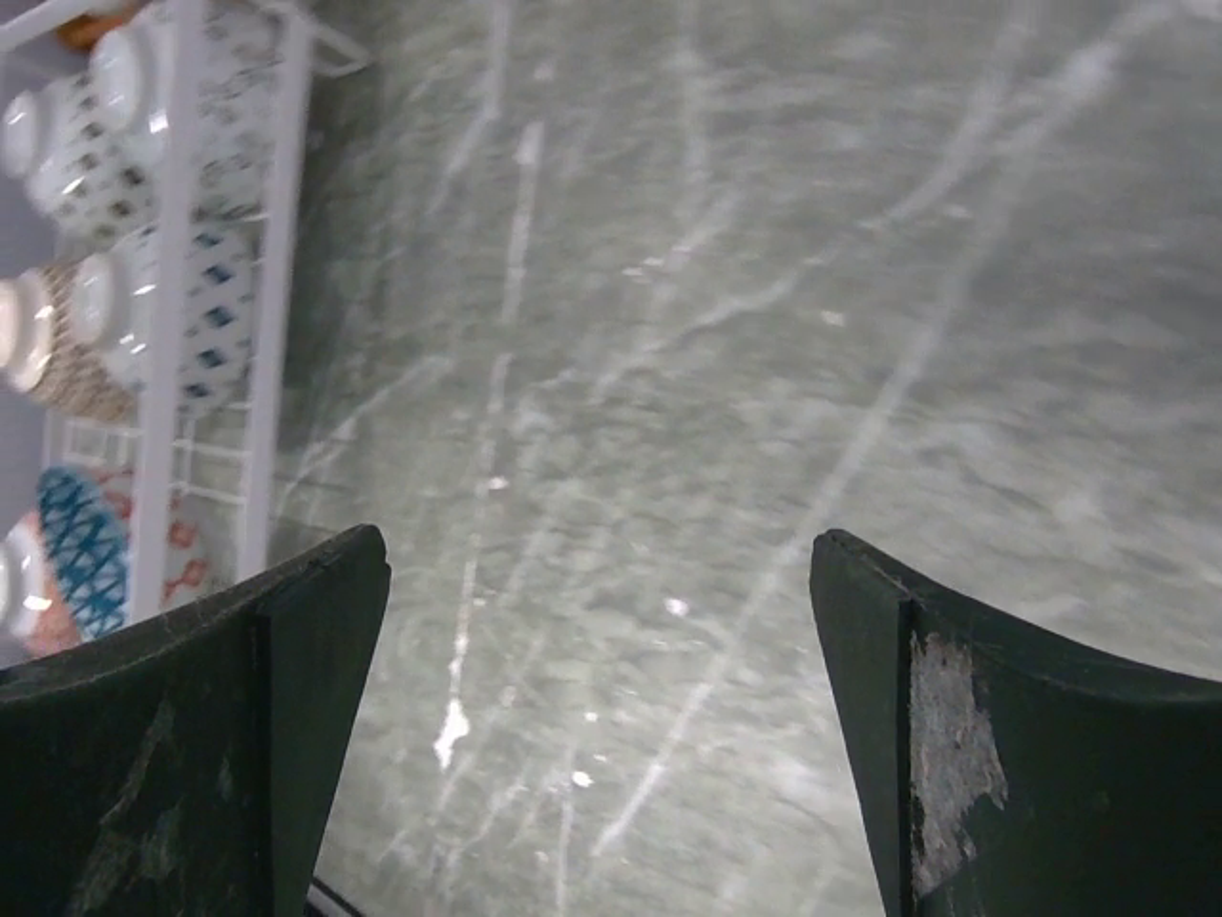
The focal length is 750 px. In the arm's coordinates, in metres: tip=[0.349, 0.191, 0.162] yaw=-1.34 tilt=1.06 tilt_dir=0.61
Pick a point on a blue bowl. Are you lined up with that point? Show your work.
Blue bowl: pixel (83, 530)
Spot straight below the gripper: (848, 521)
Gap right in the picture ~ -0.366 m
Gap up in the picture ~ -0.009 m
Picture right, in the arm's axes = (cos(yaw), sin(yaw)) = (cos(-1.34), sin(-1.34)) = (0.229, -0.973)
Picture up, in the arm's axes = (-sin(yaw), cos(yaw)) = (0.973, 0.229)
Move = gap right * picture right + gap up * picture up = -0.366 * (0.229, -0.973) + (-0.009) * (0.973, 0.229) = (-0.093, 0.354) m
New position = tip + move = (0.349, 0.191) + (-0.093, 0.354) = (0.256, 0.545) m
Distance to move = sqrt((-0.093)**2 + 0.354**2) = 0.366 m
Lined up (within 0.02 m)? 0.366 >= 0.02, so no
